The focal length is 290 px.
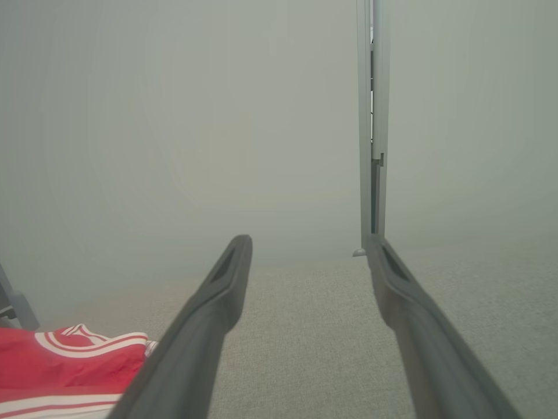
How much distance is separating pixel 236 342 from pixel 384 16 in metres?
0.70

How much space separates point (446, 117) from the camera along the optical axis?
669 millimetres

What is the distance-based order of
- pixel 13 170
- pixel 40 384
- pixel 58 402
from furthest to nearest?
pixel 13 170 → pixel 40 384 → pixel 58 402

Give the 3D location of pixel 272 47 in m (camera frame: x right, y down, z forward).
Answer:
(-0.015, -0.355, 0.622)

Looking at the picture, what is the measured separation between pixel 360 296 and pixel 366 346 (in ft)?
0.29

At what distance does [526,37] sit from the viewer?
0.60 metres

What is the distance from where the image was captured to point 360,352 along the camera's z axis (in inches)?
11.05

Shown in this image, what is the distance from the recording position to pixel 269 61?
0.63 meters

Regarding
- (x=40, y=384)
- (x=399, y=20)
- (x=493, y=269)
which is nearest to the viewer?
(x=40, y=384)

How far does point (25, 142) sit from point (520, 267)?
1.00 m

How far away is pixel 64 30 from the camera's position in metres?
0.61

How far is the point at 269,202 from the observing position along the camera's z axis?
0.74 meters

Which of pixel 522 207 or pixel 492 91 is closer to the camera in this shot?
pixel 492 91

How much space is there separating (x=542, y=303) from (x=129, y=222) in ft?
2.68

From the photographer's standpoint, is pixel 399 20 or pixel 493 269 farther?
pixel 399 20

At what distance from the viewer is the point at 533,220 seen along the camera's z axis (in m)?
0.75

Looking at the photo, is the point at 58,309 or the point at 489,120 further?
the point at 58,309

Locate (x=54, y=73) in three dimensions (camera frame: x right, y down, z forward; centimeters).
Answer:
(-47.5, -28.9, 63.4)

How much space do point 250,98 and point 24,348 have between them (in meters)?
0.56

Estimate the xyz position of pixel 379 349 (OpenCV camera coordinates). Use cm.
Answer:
(10.0, 14.0, 27.9)

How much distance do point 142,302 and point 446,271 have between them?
0.45 meters

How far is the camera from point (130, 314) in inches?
16.69

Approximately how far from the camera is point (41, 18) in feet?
1.96
